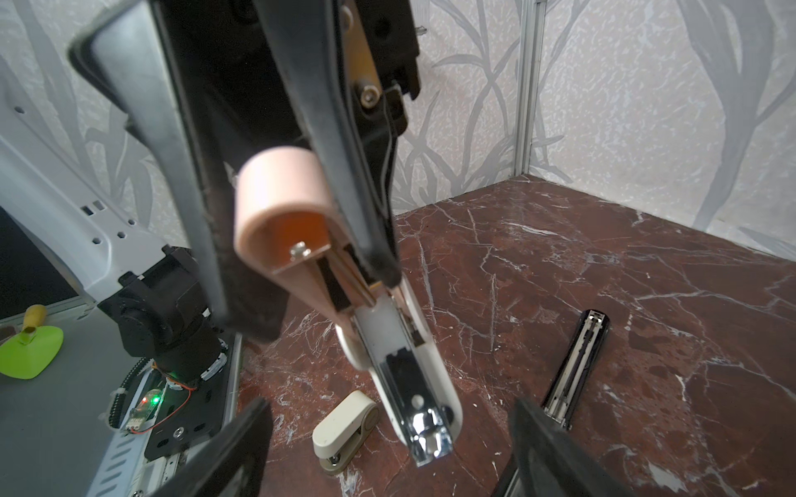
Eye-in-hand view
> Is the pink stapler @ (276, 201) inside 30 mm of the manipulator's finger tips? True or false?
false
